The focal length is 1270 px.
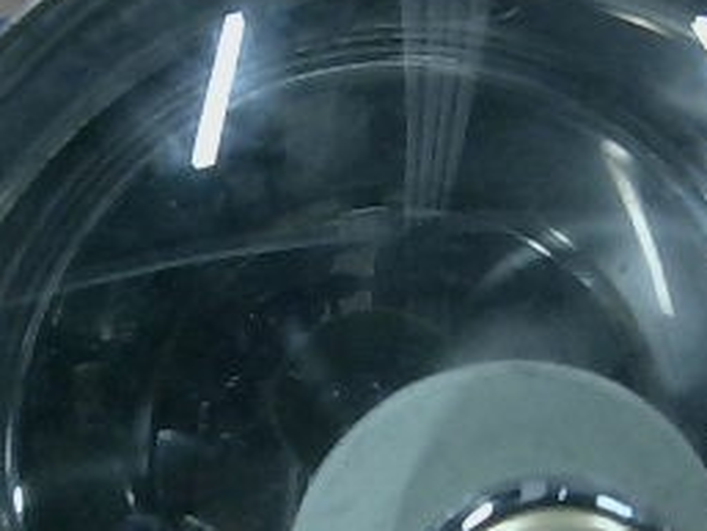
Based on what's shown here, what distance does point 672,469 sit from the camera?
190 millimetres

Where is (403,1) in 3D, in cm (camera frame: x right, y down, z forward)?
(0.9, -5.0, 24.7)

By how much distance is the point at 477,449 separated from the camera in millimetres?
183

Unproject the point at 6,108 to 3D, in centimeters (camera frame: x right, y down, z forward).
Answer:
(-6.2, -2.8, 22.7)

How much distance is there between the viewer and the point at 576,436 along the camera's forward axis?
185 millimetres

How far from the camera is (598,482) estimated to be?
0.178 metres

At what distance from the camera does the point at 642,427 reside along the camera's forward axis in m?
0.192

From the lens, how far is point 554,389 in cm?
19.1

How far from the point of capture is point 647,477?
7.31 inches

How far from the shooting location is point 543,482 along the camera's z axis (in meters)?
0.176

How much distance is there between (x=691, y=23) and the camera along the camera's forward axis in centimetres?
24.4
